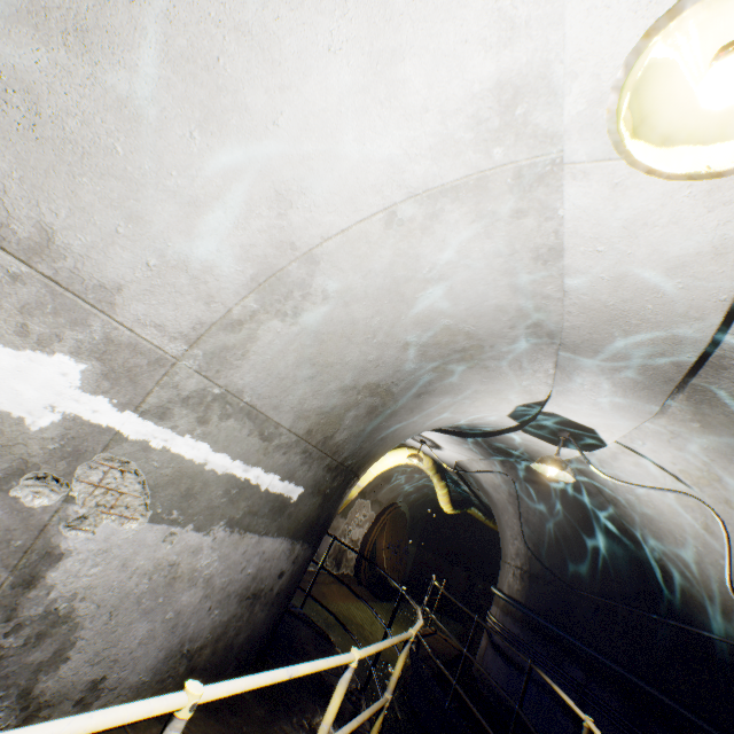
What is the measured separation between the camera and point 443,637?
30.1 ft

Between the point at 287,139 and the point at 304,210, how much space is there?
0.36 m

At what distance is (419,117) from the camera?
1741 millimetres

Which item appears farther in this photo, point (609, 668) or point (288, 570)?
point (609, 668)

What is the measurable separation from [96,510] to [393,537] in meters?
12.5

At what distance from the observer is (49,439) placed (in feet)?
6.18

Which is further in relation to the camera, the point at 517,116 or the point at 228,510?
the point at 228,510

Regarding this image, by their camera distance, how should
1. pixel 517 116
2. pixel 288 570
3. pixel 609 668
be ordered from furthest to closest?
pixel 609 668
pixel 288 570
pixel 517 116

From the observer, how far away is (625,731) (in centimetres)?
443

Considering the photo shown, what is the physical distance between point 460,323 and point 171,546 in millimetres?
2736

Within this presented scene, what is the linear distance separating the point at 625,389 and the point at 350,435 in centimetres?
251

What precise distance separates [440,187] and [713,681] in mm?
5556

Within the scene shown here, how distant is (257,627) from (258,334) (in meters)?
3.11

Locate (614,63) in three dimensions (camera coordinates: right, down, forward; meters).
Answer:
(0.89, -1.10, 1.33)

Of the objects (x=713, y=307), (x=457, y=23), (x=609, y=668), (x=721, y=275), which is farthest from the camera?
(x=609, y=668)

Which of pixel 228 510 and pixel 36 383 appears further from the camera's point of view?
pixel 228 510

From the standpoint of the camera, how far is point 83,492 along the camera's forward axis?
81.5 inches

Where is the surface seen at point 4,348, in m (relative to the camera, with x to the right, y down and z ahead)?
(-1.63, -0.09, 1.65)

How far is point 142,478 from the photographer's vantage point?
7.60ft

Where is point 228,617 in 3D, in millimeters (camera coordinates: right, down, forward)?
(-1236, 2242, 3283)

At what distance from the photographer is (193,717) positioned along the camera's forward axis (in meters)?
2.87

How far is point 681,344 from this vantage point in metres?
2.34

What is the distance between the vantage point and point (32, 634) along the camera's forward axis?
2.04 meters
